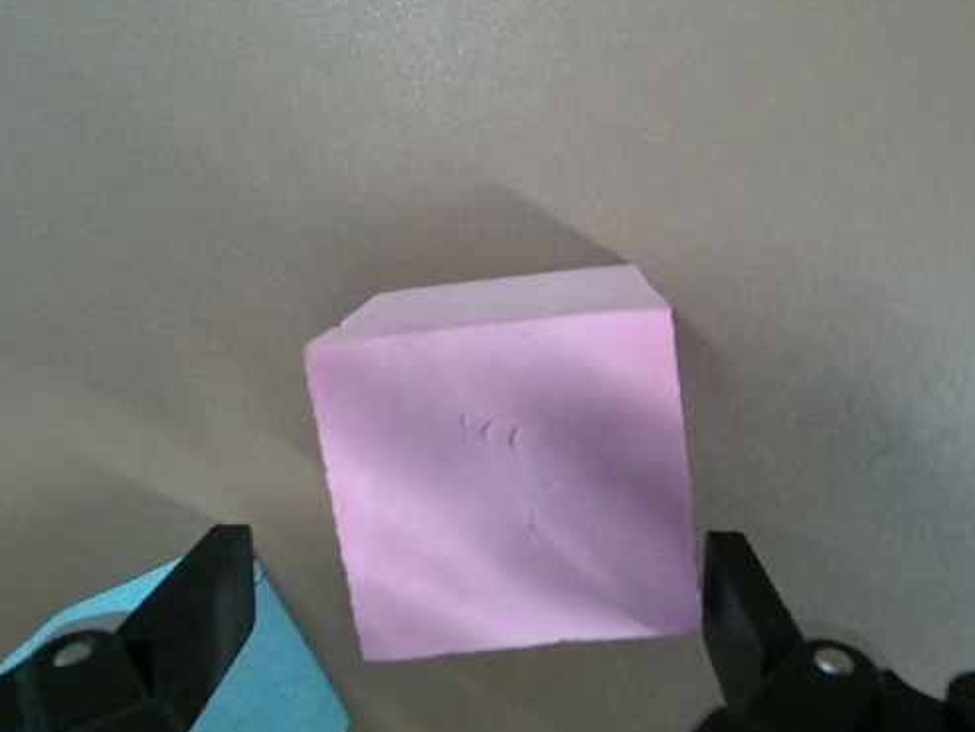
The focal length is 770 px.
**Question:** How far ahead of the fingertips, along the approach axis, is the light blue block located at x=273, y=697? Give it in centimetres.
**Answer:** 2.0 cm forward.

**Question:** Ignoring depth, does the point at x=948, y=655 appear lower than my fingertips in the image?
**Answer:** Yes.

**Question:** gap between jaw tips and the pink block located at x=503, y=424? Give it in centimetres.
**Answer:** The gap is 4.9 cm.

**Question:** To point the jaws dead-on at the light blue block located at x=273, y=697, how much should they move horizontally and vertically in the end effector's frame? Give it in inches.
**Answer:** Shift 2.1 in left and 1.7 in down.

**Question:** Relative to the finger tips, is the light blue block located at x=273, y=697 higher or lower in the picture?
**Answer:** In the picture, the light blue block located at x=273, y=697 appears lower than the finger tips.

